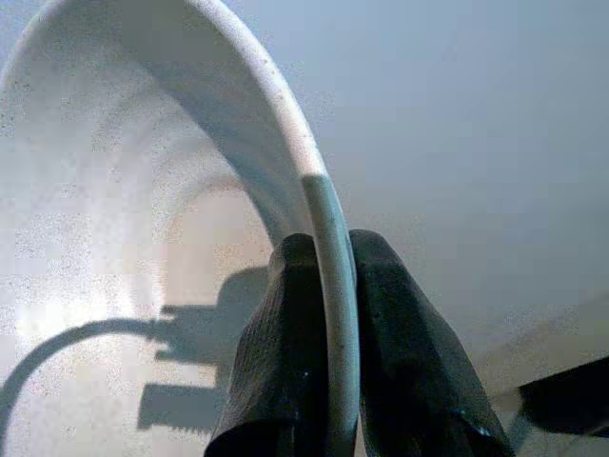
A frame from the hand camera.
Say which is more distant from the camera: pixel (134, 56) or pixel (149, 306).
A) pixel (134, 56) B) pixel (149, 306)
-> B
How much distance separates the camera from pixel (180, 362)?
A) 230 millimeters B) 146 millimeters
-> B
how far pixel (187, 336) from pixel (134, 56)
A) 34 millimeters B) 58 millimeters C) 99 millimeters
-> C
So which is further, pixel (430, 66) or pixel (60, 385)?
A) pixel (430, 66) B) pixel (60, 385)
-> A
